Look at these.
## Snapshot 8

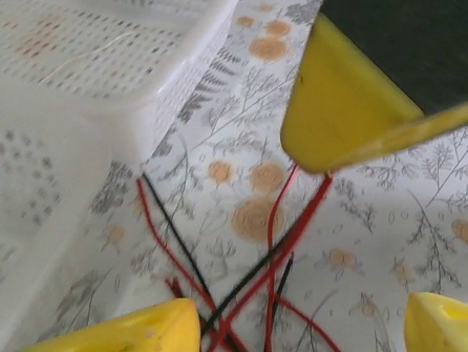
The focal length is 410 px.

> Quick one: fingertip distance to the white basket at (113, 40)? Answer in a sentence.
It's 0.414 metres.
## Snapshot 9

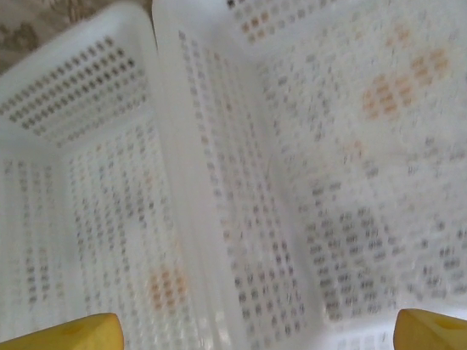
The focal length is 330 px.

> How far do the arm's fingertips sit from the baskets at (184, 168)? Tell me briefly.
0.156 metres.
